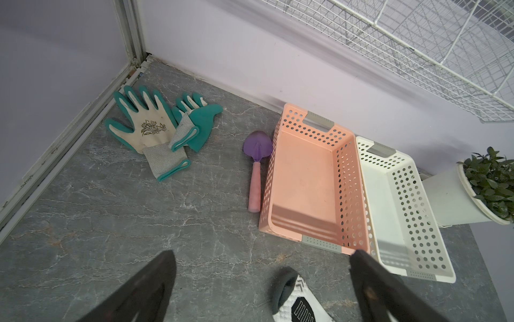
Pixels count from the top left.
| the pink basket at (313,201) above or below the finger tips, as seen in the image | above |
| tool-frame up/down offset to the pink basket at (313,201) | 20 cm down |
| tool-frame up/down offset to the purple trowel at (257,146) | 9 cm down |
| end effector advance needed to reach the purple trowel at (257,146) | 34 cm |
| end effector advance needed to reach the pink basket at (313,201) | 29 cm |
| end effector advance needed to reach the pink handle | 24 cm |
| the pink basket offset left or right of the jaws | 13 cm right |
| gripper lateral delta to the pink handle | 1 cm left |
